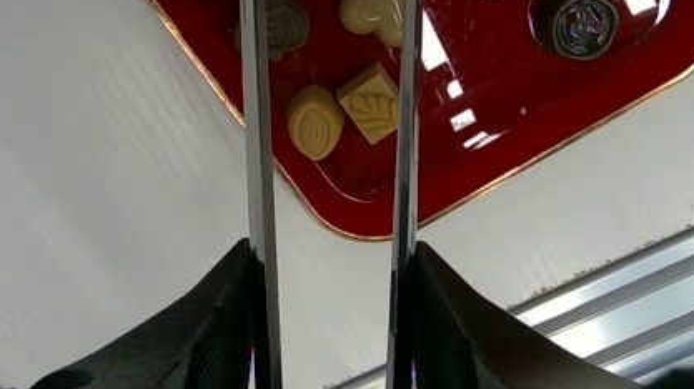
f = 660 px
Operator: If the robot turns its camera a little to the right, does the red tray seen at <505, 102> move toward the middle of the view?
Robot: yes
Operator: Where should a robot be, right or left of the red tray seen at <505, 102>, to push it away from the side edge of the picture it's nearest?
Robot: right
